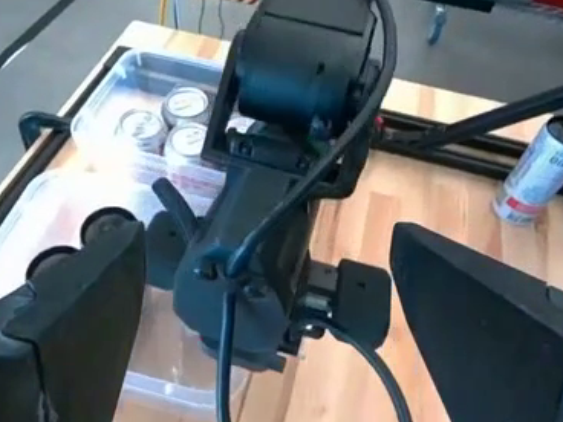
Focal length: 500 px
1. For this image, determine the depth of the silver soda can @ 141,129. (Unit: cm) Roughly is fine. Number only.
60
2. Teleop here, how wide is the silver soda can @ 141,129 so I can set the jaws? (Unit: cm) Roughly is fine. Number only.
6
